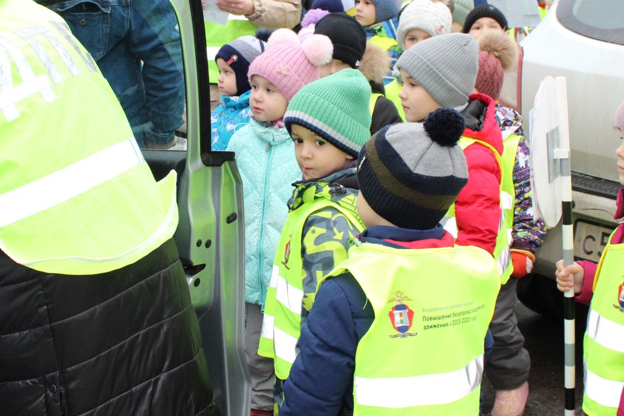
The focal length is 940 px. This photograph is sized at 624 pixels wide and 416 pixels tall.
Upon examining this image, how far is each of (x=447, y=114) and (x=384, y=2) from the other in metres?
3.51

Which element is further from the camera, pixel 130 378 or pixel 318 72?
pixel 318 72

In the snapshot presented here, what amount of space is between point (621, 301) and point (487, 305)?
0.50 metres

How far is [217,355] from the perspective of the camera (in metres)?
3.16

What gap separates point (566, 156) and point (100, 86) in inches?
53.4

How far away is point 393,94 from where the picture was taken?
446 centimetres

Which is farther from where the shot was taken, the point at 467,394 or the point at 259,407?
the point at 259,407

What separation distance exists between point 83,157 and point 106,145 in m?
0.09

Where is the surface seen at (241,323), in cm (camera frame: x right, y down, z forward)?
(-24, 40, 322)

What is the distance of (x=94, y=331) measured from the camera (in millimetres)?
1980

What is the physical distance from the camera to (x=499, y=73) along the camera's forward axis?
13.4ft

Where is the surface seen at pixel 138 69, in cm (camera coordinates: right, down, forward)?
(-59, -47, 313)

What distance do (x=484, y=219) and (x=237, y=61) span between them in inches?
57.6

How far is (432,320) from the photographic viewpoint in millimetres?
2080

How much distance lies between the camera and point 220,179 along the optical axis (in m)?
3.02

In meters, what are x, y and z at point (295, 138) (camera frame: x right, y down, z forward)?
(-0.05, -0.21, 2.89)

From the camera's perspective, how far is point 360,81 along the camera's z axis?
2.95m

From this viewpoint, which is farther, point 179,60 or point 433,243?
point 179,60

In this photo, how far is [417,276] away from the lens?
2.06 meters

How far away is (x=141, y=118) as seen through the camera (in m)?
3.10

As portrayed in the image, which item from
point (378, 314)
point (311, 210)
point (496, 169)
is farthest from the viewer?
point (496, 169)

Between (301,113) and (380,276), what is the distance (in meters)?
0.91

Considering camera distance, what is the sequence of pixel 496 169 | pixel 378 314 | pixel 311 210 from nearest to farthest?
1. pixel 378 314
2. pixel 311 210
3. pixel 496 169
